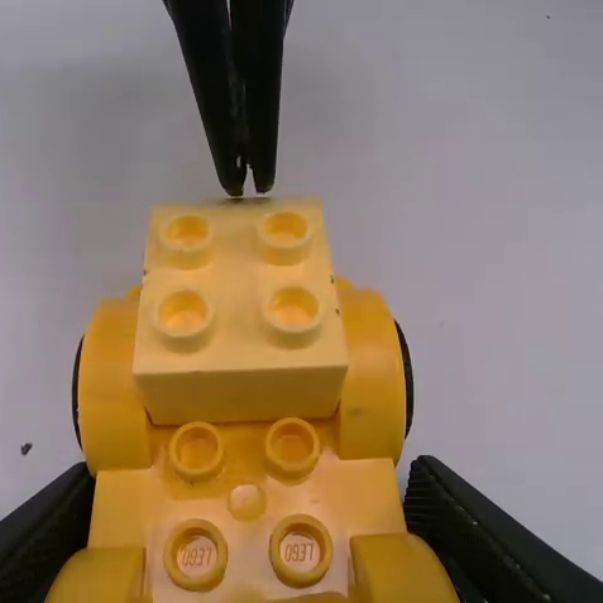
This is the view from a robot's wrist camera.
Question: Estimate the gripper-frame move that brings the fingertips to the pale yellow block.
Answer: Expressed in the hand's own frame, the displacement to the pale yellow block is 0.3 cm left, 3.8 cm up and 0.4 cm forward.

